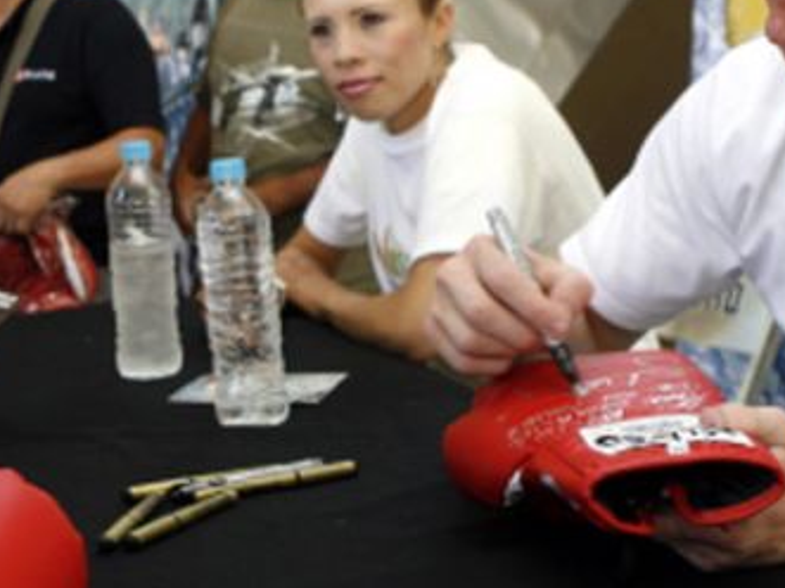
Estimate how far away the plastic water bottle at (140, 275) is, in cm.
163.6
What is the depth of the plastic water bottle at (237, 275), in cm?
150.7
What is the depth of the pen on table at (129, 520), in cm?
105.5
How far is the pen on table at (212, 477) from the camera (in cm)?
115.0
